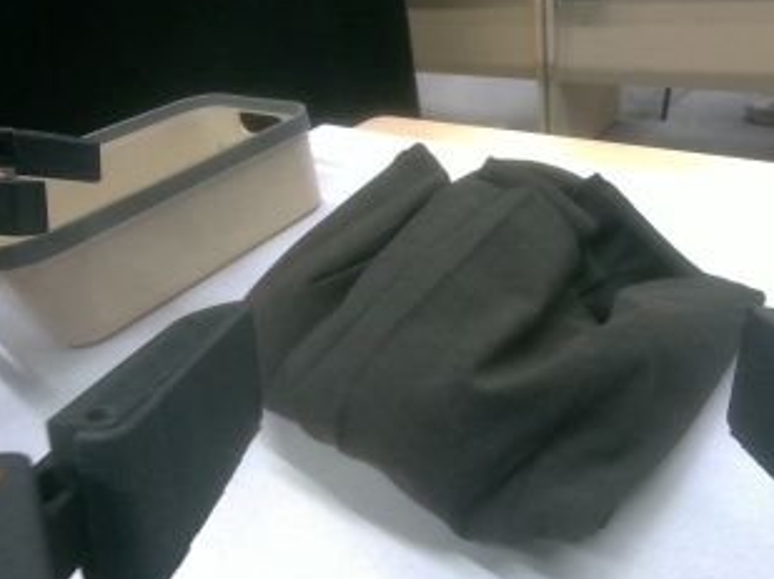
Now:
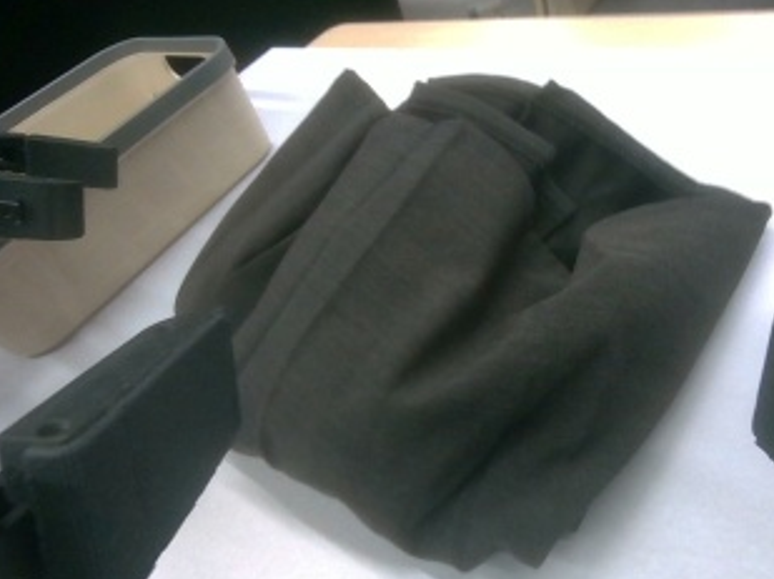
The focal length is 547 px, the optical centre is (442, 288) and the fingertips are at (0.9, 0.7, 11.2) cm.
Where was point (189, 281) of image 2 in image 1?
[258, 290]
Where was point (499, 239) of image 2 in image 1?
[555, 282]
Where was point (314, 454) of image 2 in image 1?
[394, 427]
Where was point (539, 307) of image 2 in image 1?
[590, 332]
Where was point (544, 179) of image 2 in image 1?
[584, 248]
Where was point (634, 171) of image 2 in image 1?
[654, 255]
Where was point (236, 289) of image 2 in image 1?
[310, 298]
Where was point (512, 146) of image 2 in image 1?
[566, 214]
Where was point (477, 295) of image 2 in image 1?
[536, 320]
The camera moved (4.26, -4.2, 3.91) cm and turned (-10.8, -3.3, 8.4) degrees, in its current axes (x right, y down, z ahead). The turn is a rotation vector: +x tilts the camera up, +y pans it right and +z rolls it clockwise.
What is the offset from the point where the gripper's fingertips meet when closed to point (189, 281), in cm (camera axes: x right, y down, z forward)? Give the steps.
In image 1: (258, 290)
Lens distortion: small
Corrected for the turn = (258, 290) rotated by (10.8, 3.3, -8.4) degrees = (285, 212)
Disparity in x = 285 − 189 = 96 px
Pixels from centre = 285 − 442 = -157 px
Depth = (focal length × move right − pixels from centre × move ahead) / disparity = (547 × 4.26 − (-157) × 3.91) / 96 = (2330.22 − (-613.87)) / 96 = 2944.09 / 96 = 30.7 cm
Right of the camera ≈ -14.3 cm
Down from the camera ≈ -0.3 cm
From the fingertips = (right, down, depth) − fingertips = (-14.3, -0.3, 30.7) − (0.9, 0.7, 11.2) = (-15.2, -1.0, 19.5) cm
Between the fingers? no
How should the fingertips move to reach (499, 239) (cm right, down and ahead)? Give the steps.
In image 1: (555, 282)
Lens distortion: small
Corrected for the turn = (555, 282) rotated by (10.8, 3.3, -8.4) degrees = (581, 157)
Disparity in x = 581 − 499 = 82 px
Pixels from centre = 581 − 442 = 139 px
Depth = (focal length × move right − pixels from centre × move ahead) / disparity = (547 × 4.26 − 139 × 3.91) / 82 = (2330.22 − 543.49) / 82 = 1786.73 / 82 = 21.8 cm
Right of the camera = (x − centre x) × depth / focal length = (499 − 442) × 21.8 / 547 = 2.3 cm
Down from the camera = (y − centre y) × depth / focal length = (239 − 288) × 21.8 / 547 = -2.0 cm
From the fingertips = (right, down, depth) − fingertips = (2.3, -2.0, 21.8) − (0.9, 0.7, 11.2) = (1.4, -2.7, 10.6) cm
Between the fingers? no
